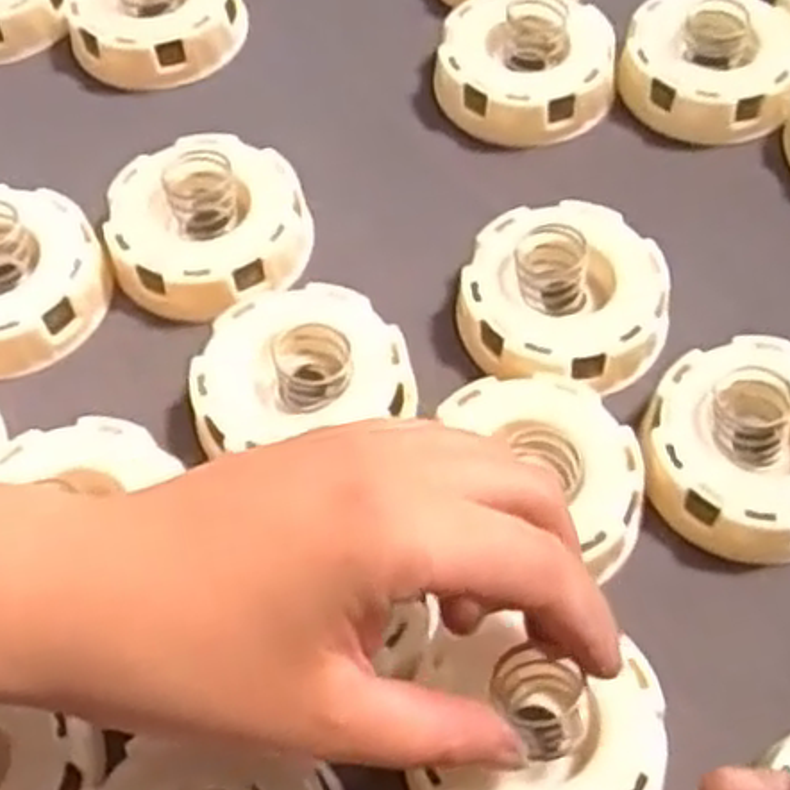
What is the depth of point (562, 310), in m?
0.357
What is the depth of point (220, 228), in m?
0.375
